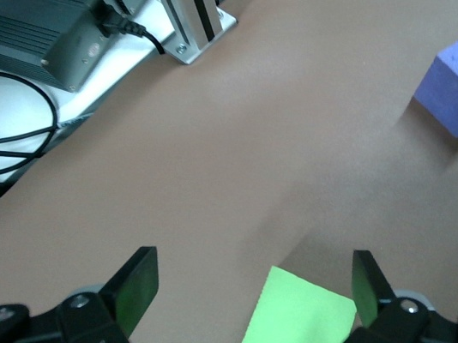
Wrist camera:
<question>If the gripper moves 10 cm in the direction it points, is it still short of the metal bracket at (201, 39), or not? Answer in JSON.</question>
<answer>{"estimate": true}</answer>
<question>To aim straight at the metal bracket at (201, 39), how far up or down in the end effector's frame should the gripper travel? In centimetres, please. Answer in JSON. Use signs: + is up.</question>
<answer>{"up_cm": 15}</answer>
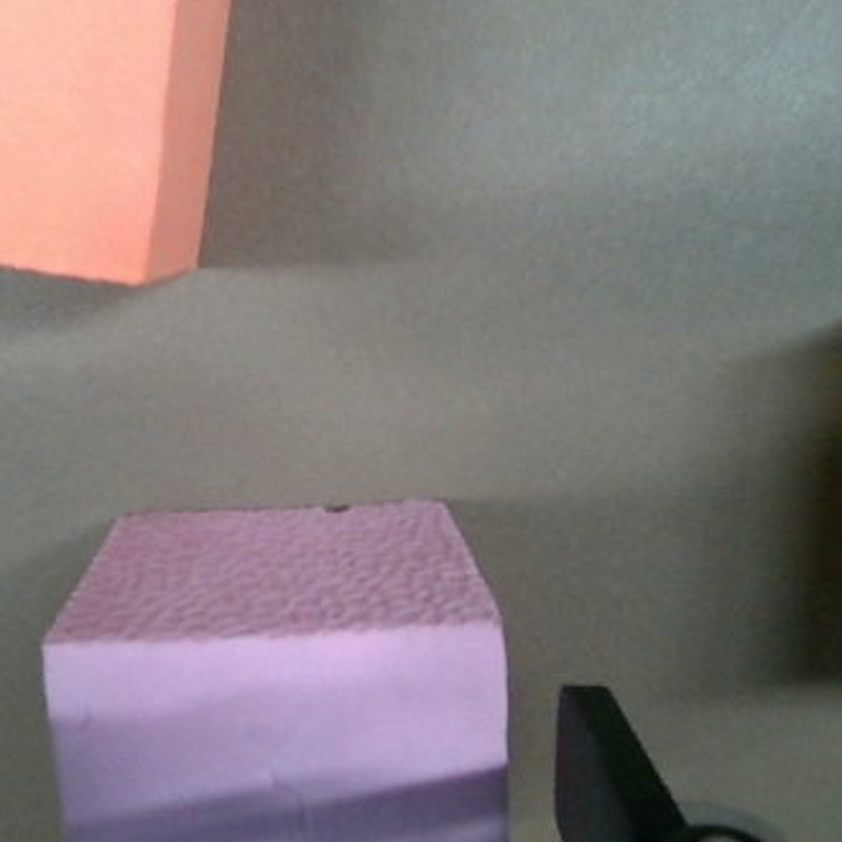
<question>To aim straight at the pink block at (279, 723), how far up or down in the end effector's frame should the gripper travel? In centimetres, please. Answer in JSON. Positive means up.</question>
<answer>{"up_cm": 2}</answer>
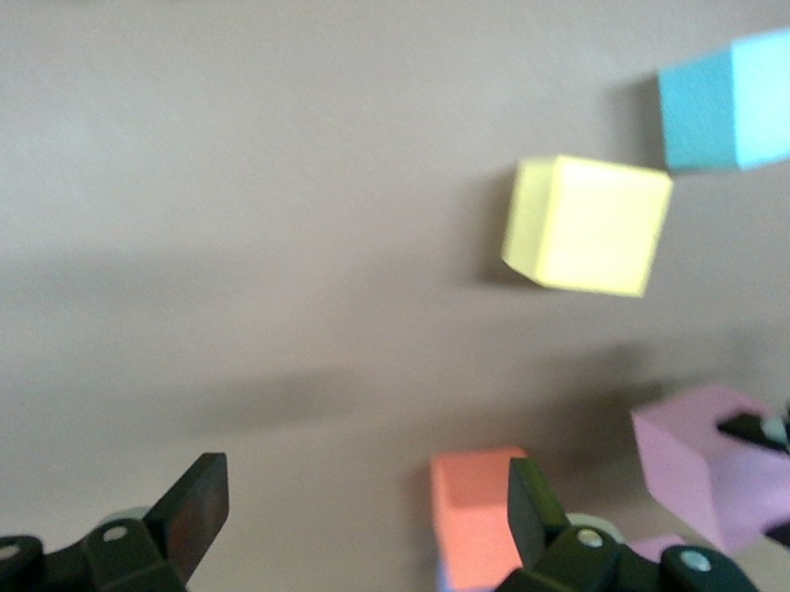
<question>To aim straight at the orange cube at (477, 516), how far up or down in the end effector's frame should the gripper travel? In centimetres, please. Answer in JSON. Count up as positive.</question>
<answer>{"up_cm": -8}</answer>
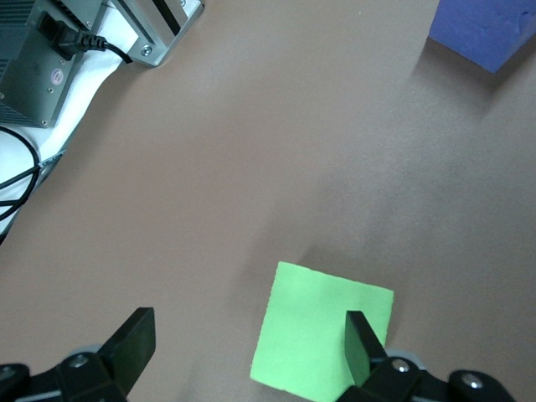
<question>To aim straight at the purple block at (487, 32), how far up or down in the end effector's frame should the gripper travel? In centimetres, please. Answer in JSON. Count up as positive.</question>
<answer>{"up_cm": 17}</answer>
